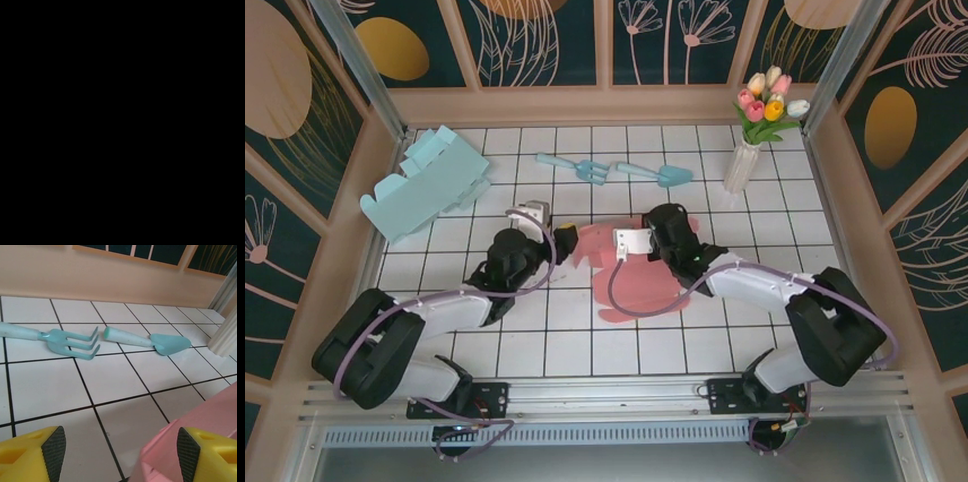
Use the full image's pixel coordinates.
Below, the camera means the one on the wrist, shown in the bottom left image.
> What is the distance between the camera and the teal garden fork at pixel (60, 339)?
34.3 centimeters
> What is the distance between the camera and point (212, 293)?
73.1 centimeters
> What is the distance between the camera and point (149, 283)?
57.5 centimeters
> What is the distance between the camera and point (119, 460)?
22.6 centimeters
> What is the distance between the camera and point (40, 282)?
44.7 centimeters
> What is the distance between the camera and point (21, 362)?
28.9 centimeters
